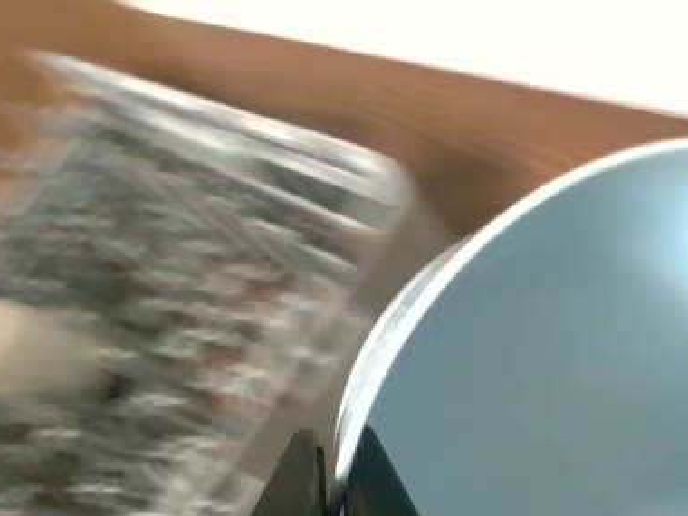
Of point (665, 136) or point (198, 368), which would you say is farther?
point (198, 368)

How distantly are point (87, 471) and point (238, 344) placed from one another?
142 mm

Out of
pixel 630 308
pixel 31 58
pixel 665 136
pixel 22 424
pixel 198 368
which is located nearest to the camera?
pixel 630 308

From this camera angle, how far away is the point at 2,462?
0.445 meters

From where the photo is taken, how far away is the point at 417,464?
0.420 ft

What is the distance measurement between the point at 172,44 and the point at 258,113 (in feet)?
0.693

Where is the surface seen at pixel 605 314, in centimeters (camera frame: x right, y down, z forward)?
(5.9, 1.3, 13.4)

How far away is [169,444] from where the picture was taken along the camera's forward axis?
383 mm

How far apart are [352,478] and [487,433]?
2.66 inches

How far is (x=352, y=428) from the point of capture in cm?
8.9

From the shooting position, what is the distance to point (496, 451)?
134 millimetres

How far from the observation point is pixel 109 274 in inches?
19.31

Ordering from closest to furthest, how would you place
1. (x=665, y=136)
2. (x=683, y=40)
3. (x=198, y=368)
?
(x=683, y=40) → (x=665, y=136) → (x=198, y=368)

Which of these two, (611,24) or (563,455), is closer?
(563,455)

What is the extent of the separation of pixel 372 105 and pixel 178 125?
0.154 m

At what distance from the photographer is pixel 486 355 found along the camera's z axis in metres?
0.132

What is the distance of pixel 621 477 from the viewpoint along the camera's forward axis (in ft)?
0.465

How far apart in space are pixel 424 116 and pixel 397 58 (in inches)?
2.70

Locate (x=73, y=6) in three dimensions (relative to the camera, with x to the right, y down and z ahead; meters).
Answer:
(-0.333, -0.309, 0.708)

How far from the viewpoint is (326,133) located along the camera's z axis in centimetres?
47.4

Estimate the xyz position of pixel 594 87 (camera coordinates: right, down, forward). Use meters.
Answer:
(0.151, -0.103, 0.361)

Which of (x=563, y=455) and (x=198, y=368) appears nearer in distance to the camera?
(x=563, y=455)

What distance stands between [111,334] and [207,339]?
99mm
